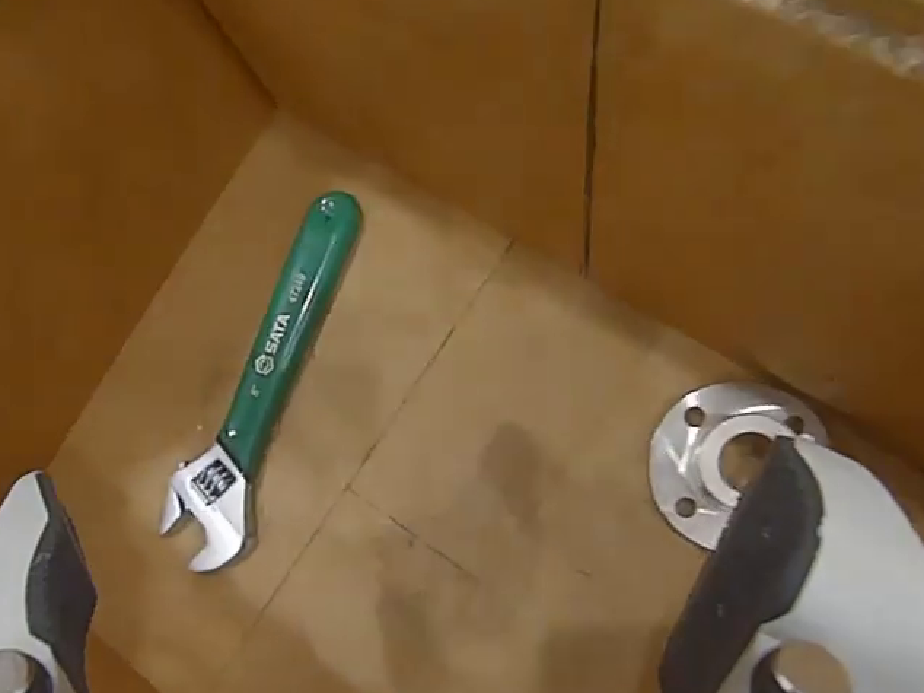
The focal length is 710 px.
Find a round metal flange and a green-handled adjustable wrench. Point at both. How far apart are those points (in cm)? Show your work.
Round metal flange: at (707, 450), depth ~ 22.5 cm
Green-handled adjustable wrench: at (263, 364), depth ~ 26.6 cm
Gap across the image ~ 15.5 cm
Depth gap = 26.6 - 22.5 = 4.1 cm
Total distance = sqrt(gap across the image**2 + depth gap**2) = sqrt(15.5**2 + 4.1**2) = 16.0 cm
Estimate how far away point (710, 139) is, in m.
0.132
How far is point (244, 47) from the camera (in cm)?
23.9
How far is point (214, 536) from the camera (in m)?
0.266
